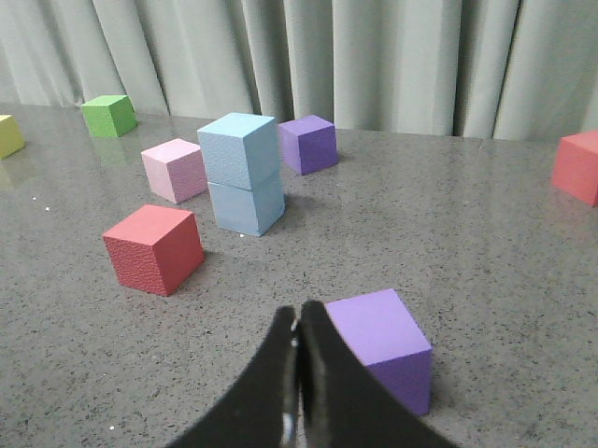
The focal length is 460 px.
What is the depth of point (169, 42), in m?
0.874
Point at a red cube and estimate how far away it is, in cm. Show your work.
Position in the image: (576, 163)
Edge pixels: (575, 134), (575, 196)
Size in pixels = 196 - 134 = 62 px
Physical size ≈ 6.9 cm
Distance from the camera = focal length * physical size / size in pixels = 460 * 6.9 / 62 = 51.2 cm
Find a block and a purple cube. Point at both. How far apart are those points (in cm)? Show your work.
Block: at (154, 247), depth ≈ 41.5 cm
Purple cube: at (308, 137), depth ≈ 62.1 cm
Gap across the image ≈ 19.7 cm
Depth gap = 62.1 - 41.5 = 20.6 cm
Straight-line distance = sqrt(gap across the image^2 + depth gap^2) = sqrt(19.7^2 + 20.6^2) = 28.5 cm
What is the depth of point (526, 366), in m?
0.335
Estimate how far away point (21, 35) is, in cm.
101.3
